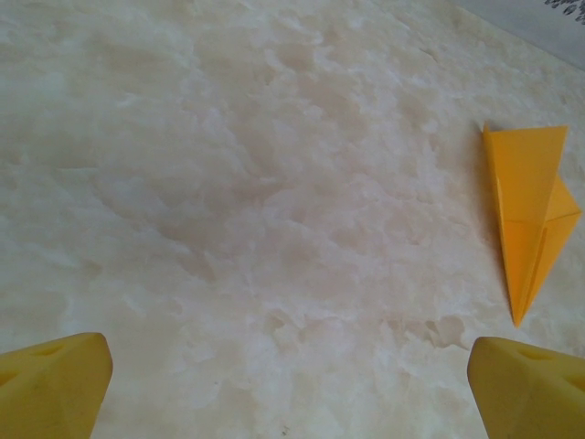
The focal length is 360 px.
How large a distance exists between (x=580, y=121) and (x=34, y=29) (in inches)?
24.60

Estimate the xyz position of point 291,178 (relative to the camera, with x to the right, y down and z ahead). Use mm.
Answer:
(4, -35, 290)

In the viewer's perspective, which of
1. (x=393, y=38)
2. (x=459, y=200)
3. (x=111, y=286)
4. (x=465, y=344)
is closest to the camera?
(x=111, y=286)

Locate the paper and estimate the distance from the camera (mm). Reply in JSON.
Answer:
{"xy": [530, 215], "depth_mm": 330}

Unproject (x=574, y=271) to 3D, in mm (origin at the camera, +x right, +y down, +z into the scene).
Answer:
(304, 51, 375)

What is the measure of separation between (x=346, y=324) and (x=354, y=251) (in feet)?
0.190

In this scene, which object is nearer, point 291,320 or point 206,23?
point 291,320

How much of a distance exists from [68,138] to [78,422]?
0.211m

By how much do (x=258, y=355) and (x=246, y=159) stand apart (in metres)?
0.144

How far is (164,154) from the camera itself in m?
0.259

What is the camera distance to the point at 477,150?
0.385m

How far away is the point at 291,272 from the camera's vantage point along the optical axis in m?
0.263

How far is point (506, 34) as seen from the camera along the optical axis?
0.491 metres

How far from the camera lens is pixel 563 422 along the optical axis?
2.54 inches

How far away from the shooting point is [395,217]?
314 millimetres

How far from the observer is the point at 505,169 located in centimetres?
34.9

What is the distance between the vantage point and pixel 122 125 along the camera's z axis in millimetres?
255

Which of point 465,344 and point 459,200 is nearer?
point 465,344
